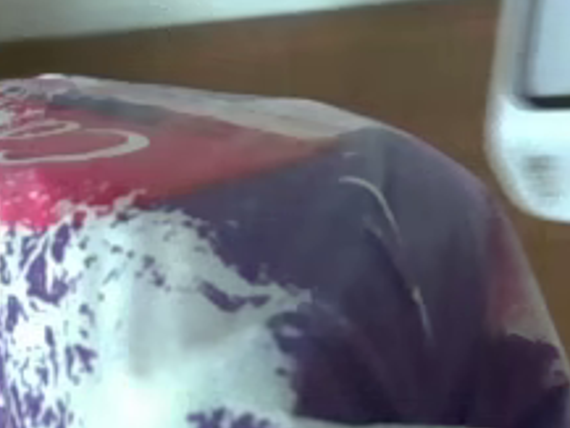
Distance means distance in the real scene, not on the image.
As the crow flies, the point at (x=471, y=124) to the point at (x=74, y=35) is 47 centimetres.
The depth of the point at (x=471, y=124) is 48 centimetres.
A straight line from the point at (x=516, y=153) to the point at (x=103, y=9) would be 47 centimetres long.
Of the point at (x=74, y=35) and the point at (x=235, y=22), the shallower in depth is the point at (x=235, y=22).
